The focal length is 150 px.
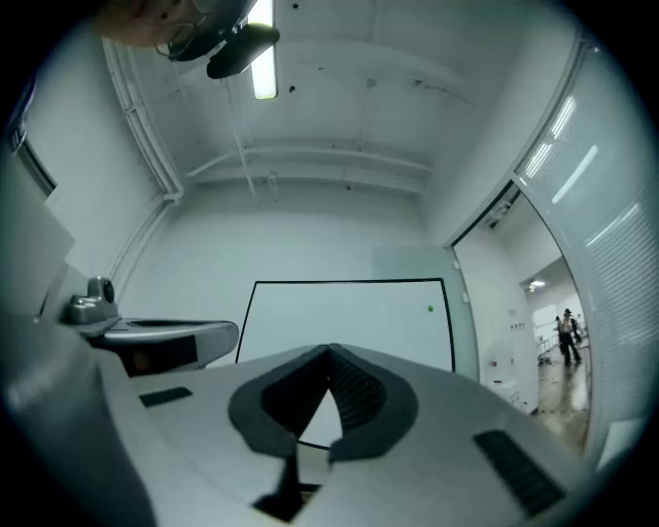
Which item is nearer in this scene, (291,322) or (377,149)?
(291,322)

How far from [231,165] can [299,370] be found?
2.897m

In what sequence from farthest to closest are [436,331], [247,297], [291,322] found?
[247,297], [291,322], [436,331]

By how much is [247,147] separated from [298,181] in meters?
0.902

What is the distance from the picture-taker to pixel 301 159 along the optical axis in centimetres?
189.7

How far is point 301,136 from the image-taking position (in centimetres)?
168.9

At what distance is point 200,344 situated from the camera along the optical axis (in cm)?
8.1

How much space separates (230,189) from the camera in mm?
2088

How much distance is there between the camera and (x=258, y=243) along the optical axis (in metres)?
1.650

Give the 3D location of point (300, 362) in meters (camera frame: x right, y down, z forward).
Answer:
(-0.015, 0.050, 0.070)

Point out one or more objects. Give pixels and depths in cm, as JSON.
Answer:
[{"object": "black-framed whiteboard", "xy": [350, 319], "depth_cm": 77.9}]

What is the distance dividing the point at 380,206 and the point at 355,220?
0.531 m

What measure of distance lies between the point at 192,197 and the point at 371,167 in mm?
2936

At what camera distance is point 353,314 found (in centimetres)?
79.0

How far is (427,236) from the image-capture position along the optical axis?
72.84 inches

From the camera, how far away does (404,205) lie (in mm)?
2199

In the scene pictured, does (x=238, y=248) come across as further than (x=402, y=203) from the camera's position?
No

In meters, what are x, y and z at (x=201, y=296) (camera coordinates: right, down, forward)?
(-1.315, 0.337, 1.296)
